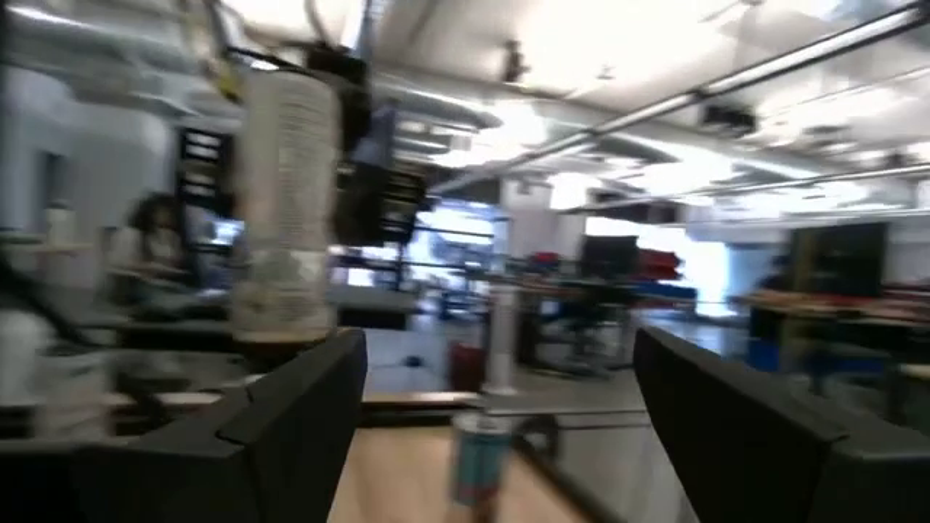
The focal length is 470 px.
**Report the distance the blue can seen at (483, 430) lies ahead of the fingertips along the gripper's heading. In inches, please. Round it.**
10 in

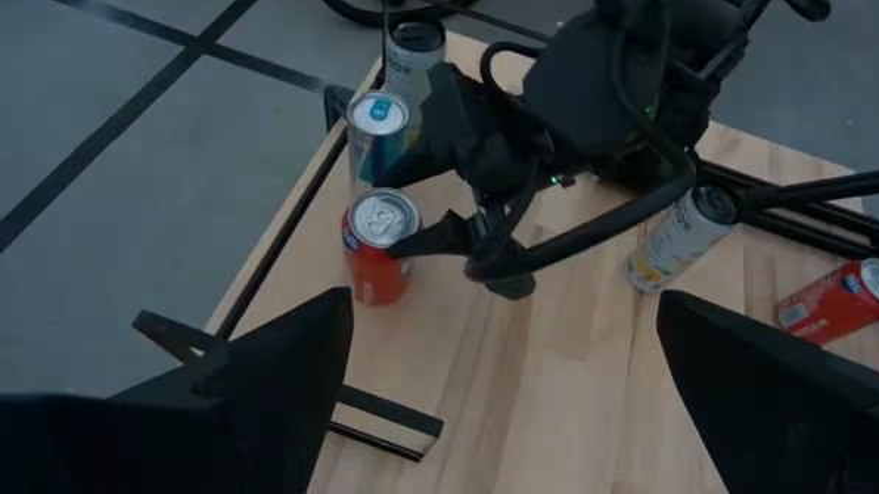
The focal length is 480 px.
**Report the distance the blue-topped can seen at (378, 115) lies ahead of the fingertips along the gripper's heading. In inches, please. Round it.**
13 in

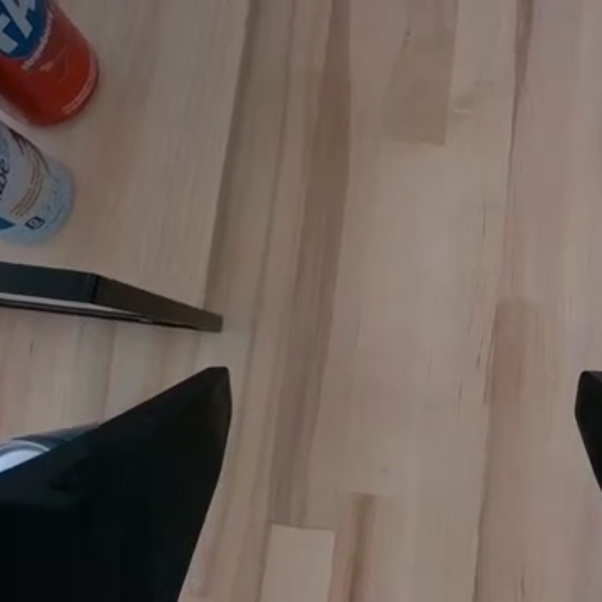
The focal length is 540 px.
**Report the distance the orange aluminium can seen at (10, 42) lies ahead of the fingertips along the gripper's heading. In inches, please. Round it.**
8 in

